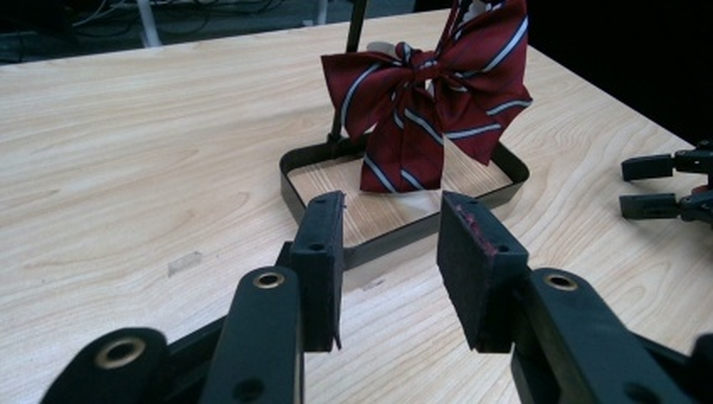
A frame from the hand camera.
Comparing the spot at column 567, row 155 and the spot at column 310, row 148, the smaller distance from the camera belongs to the spot at column 310, row 148.
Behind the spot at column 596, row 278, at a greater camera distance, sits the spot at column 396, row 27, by 23 cm.
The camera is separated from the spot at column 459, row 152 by 35 cm.
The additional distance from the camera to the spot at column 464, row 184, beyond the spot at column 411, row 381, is 11 cm.
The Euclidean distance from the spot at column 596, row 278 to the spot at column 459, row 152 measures 15 cm.
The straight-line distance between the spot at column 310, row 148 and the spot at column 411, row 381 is 18 cm.
